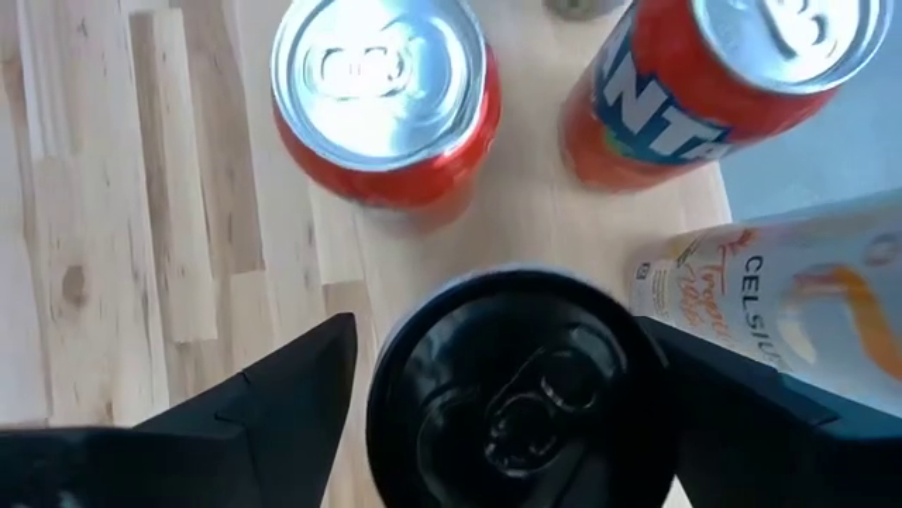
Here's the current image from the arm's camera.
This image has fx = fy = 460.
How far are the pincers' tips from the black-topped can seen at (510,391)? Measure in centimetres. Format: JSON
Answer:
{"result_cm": 3.0}
